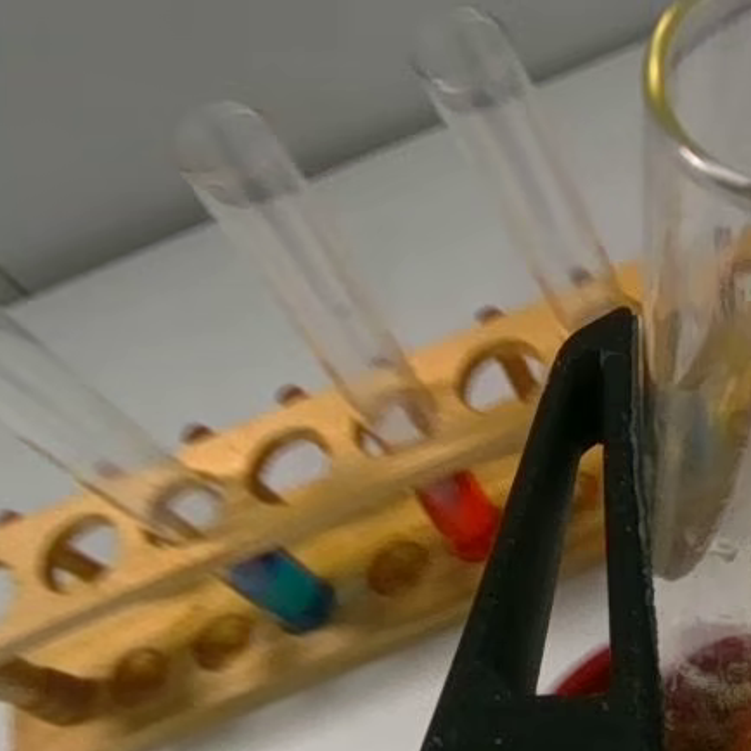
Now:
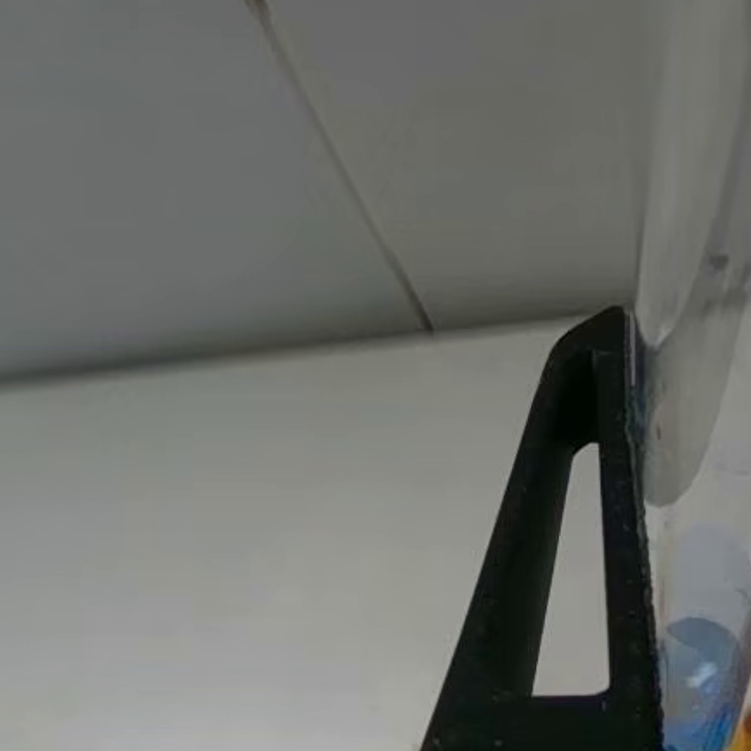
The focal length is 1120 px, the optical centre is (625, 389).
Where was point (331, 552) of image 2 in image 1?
out of view
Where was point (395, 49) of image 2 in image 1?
out of view
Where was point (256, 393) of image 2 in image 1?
out of view
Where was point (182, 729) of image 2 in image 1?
out of view
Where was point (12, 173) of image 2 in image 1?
out of view
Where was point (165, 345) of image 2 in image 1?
out of view
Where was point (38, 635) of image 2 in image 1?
out of view
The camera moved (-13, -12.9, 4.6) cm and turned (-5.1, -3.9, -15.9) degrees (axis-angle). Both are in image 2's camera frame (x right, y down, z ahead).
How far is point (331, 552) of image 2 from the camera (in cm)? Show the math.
In image 1: out of view, so can't triangulate
Estimated depth ≈ 40.7 cm
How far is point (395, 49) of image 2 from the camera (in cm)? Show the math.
In image 1: out of view, so can't triangulate
Estimated depth ≈ 34.0 cm
